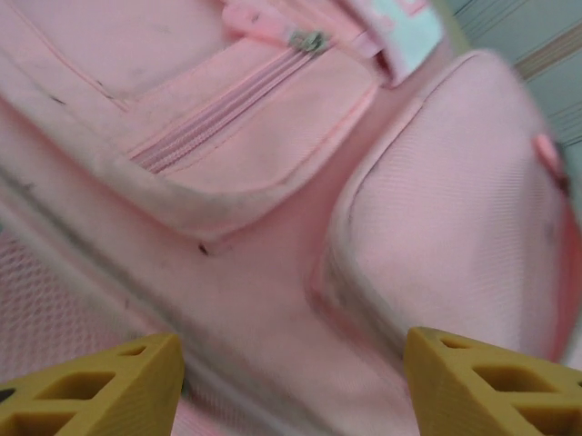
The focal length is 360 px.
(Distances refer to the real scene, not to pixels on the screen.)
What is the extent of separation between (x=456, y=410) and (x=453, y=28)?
1.650ft

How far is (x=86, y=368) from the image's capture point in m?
0.07

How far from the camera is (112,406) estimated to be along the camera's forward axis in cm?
6.0

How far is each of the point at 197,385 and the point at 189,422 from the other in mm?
11

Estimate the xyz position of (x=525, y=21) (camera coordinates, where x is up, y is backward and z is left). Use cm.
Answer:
(24.6, -44.4, -30.1)

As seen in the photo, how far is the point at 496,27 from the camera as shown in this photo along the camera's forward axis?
1.536ft

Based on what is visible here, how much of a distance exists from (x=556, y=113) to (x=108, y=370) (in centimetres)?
58.0

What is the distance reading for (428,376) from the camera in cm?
7.8

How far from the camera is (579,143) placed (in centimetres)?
46.1

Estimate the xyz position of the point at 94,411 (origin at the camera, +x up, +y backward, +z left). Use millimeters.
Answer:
(-32, -58, 32)

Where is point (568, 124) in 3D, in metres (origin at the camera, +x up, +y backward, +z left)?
(0.119, -0.460, -0.370)

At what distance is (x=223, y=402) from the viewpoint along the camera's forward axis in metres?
0.10

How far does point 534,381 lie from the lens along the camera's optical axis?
0.07 metres

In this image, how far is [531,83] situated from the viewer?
0.47 meters

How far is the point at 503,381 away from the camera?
0.237 ft
